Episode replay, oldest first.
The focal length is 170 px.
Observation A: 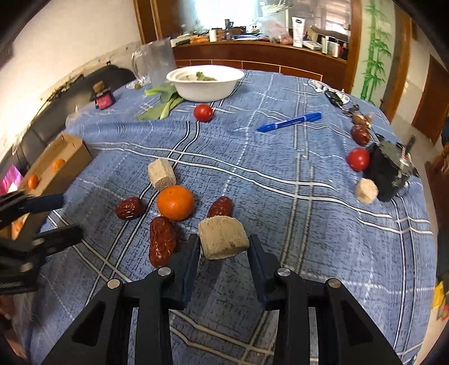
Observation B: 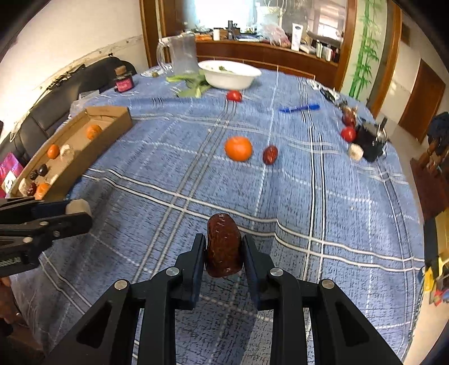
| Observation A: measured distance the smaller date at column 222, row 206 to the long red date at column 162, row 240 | 0.056 m |
